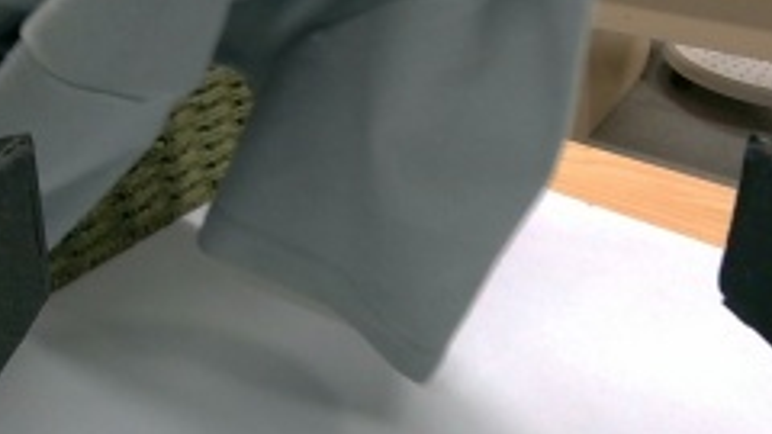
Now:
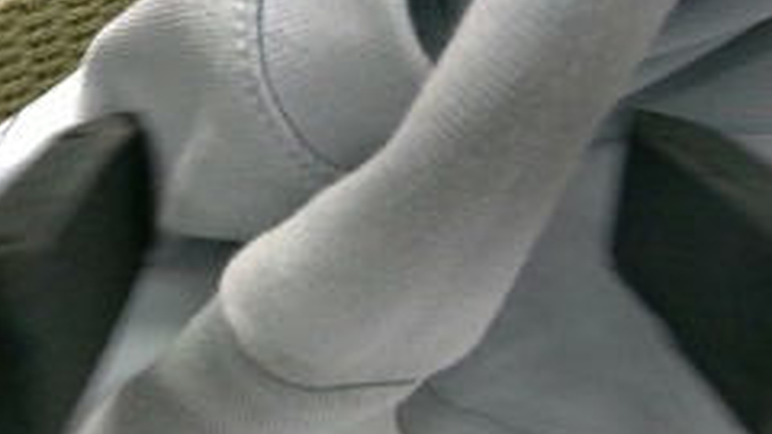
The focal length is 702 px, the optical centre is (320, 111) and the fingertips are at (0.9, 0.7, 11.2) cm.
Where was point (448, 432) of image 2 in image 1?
[234, 243]
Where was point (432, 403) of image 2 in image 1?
[223, 223]
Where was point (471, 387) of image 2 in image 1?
[250, 206]
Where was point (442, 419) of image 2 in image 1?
[230, 234]
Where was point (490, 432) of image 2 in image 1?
[265, 243]
